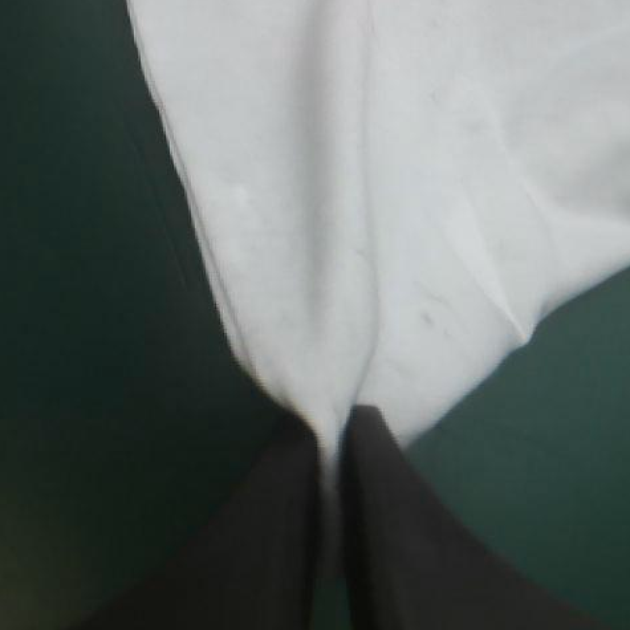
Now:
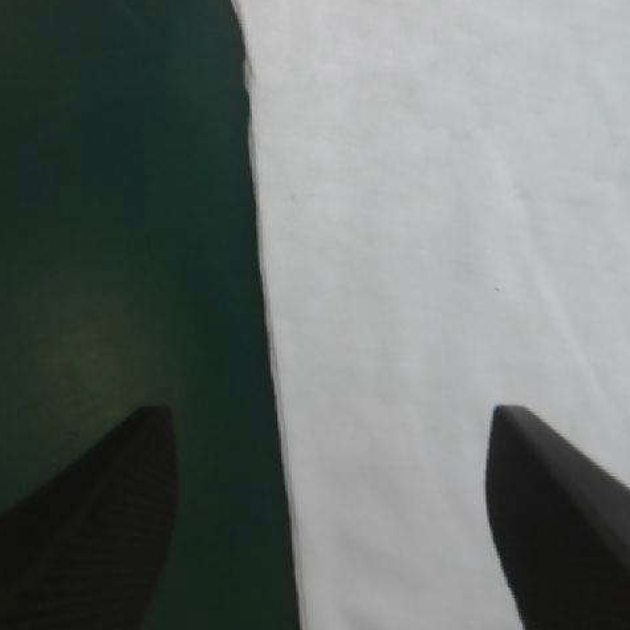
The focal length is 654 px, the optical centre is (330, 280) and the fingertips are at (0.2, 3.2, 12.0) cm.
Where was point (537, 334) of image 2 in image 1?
[400, 130]
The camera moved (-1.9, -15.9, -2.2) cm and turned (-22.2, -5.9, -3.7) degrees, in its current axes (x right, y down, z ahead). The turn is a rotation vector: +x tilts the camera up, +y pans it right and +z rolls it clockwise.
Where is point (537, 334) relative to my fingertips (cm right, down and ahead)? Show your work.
In image 1: (400, 130)
Lens distortion: small
Without the rotation = (400, 130) rotated by (22.2, 5.9, 3.7) degrees = (511, -178)
Disparity in y = -178 - 334 = -512 px
Pixels from centre = -178 - 280 = -458 px
Depth = (focal length · move down - pixels from centre · move ahead) / disparity = (654 · (-15.9) - (-458) · (-2.2)) / (-512) = (-10398.6 - 1007.6) / (-512) = -11406.2 / (-512) = 22.3 cm
Right of the camera = (x - centre x) · depth / focal length = (537 - 330) · 22.3 / 654 = 7.1 cm
Down from the camera = (y - centre y) · depth / focal length = (334 - 280) · 22.3 / 654 = 1.8 cm
From the fingertips = (right, down, depth) - fingertips = (7.1, 1.8, 22.3) - (0.2, 3.2, 12.0) = (6.9, -1.4, 10.3) cm
Between the fingers? no
